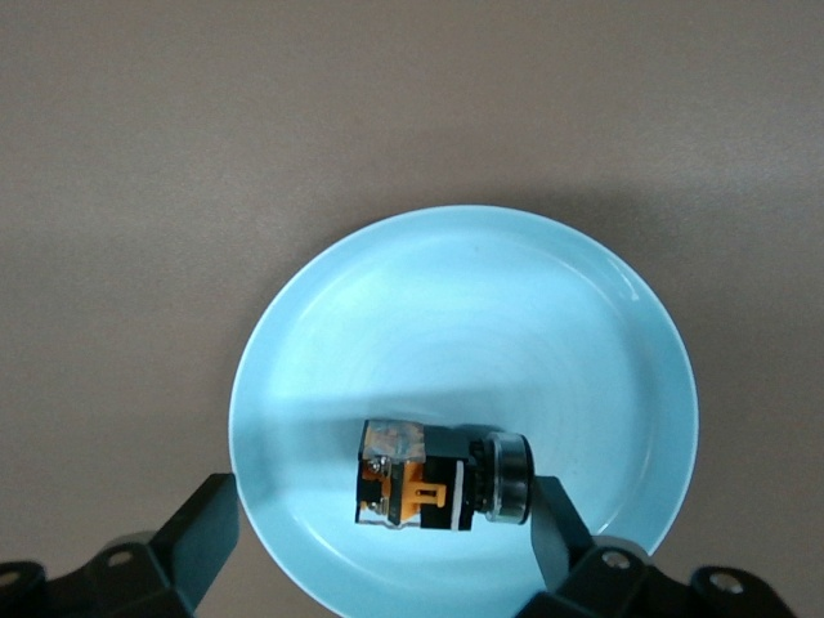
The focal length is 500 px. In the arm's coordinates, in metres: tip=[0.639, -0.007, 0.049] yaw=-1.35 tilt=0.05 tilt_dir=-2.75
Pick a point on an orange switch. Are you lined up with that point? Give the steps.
Orange switch: at (430, 479)
Where the gripper would land: (387, 477)
Gap right in the picture ≈ 0.016 m
Gap up in the picture ≈ -0.002 m
Picture right, in the arm's axes = (cos(yaw), sin(yaw)) = (cos(-1.35), sin(-1.35)) = (0.219, -0.976)
Picture up, in the arm's axes = (-sin(yaw), cos(yaw)) = (0.976, 0.219)
Move = gap right × picture right + gap up × picture up = 0.016 × (0.219, -0.976) + (-0.002) × (0.976, 0.219) = (0.002, -0.016) m
Target = tip + move = (0.639, -0.007) + (0.002, -0.016) = (0.641, -0.023) m
Distance to move = √(0.002² + (-0.016)²) = 0.016 m
Lined up (within 0.02 m)? 0.016 < 0.02, so yes
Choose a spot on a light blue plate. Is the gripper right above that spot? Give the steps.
Light blue plate: at (464, 309)
Where the gripper would land: (387, 477)
Gap right in the picture ≈ 0.032 m
Gap up in the picture ≈ 0.059 m
Picture right, in the arm's axes = (cos(yaw), sin(yaw)) = (cos(-1.35), sin(-1.35)) = (0.219, -0.976)
Picture up, in the arm's axes = (-sin(yaw), cos(yaw)) = (0.976, 0.219)
Move = gap right × picture right + gap up × picture up = 0.032 × (0.219, -0.976) + 0.059 × (0.976, 0.219) = (0.065, -0.018) m
Target = tip + move = (0.639, -0.007) + (0.065, -0.018) = (0.704, -0.025) m
Distance to move = √(0.065² + (-0.018)²) = 0.067 m
Lined up (within 0.02 m)? 0.067 ≥ 0.02, so no
